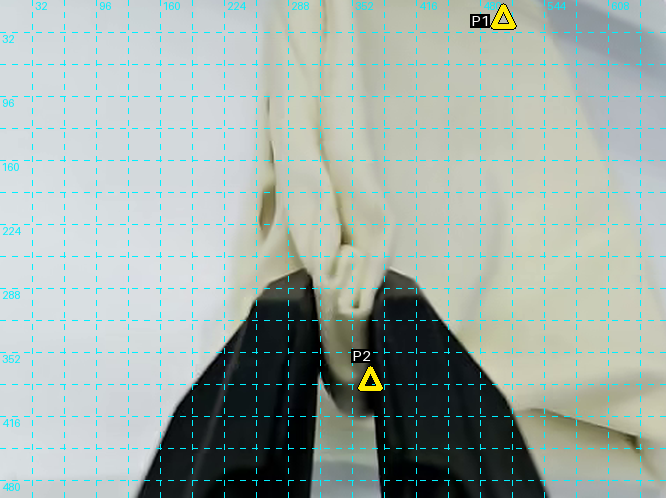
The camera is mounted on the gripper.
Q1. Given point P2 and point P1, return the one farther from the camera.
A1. point P1

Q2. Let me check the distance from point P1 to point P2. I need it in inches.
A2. about 10.4 inches

